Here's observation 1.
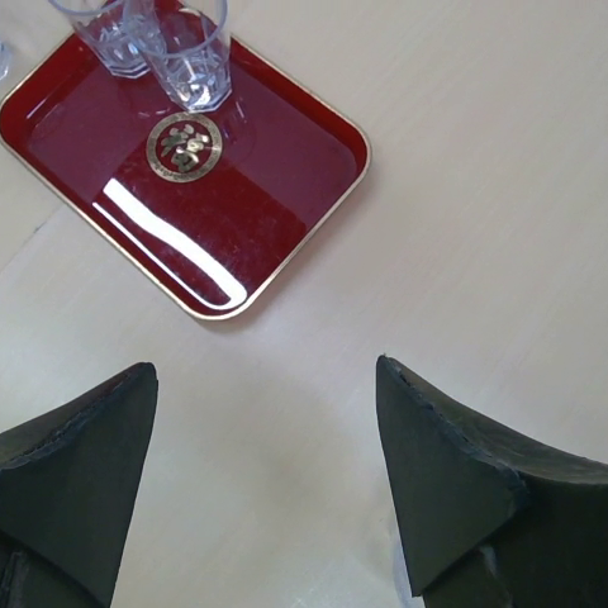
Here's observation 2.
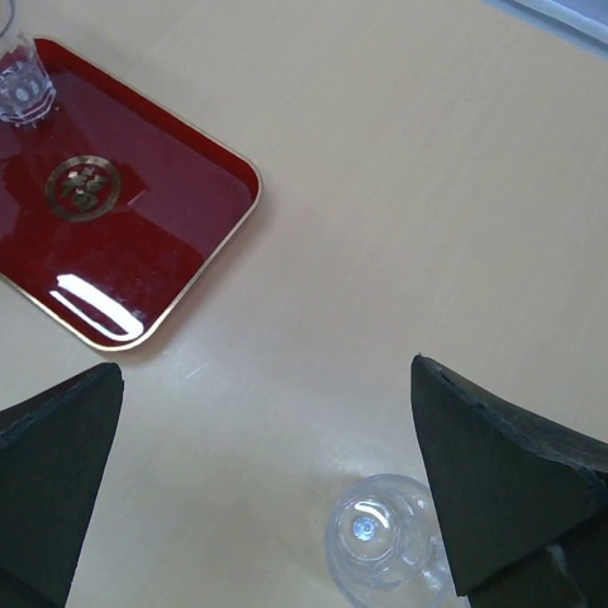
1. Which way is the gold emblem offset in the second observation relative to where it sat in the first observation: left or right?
Left
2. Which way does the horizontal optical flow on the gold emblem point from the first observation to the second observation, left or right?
Left
